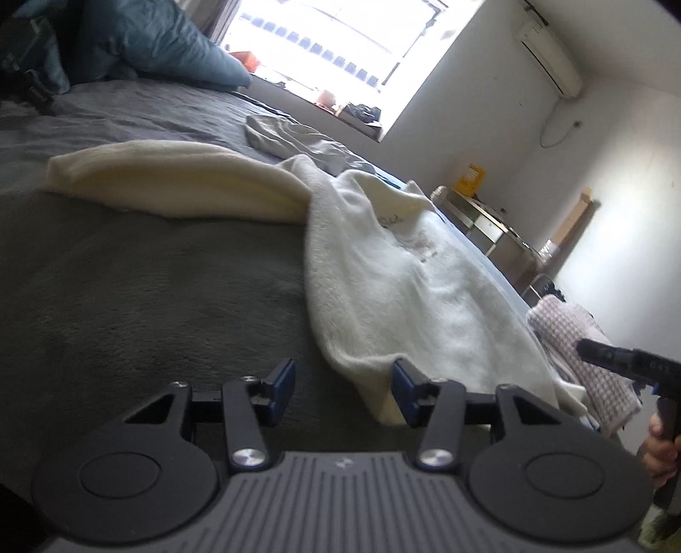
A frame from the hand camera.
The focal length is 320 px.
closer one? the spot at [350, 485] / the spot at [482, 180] spot at [350, 485]
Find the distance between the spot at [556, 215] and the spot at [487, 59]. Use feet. 4.5
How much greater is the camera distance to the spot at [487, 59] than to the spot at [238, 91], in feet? 2.0
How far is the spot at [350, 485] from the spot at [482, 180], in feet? 9.3
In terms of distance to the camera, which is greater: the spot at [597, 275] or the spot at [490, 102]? spot at [490, 102]
